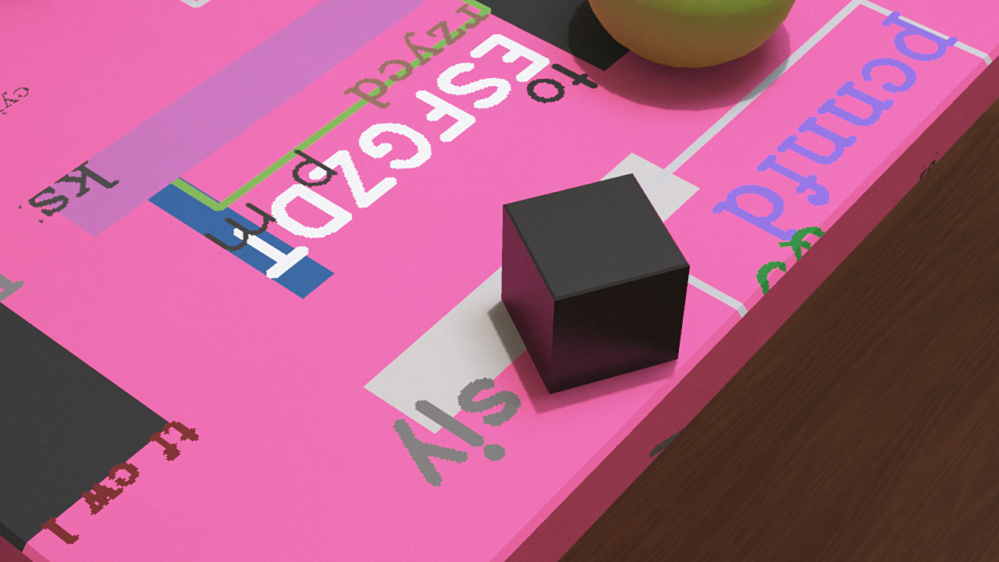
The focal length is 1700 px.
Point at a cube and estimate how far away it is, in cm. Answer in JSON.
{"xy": [592, 282], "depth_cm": 43.8}
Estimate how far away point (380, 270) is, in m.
0.493
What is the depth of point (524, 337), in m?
0.471
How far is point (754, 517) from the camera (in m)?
1.194
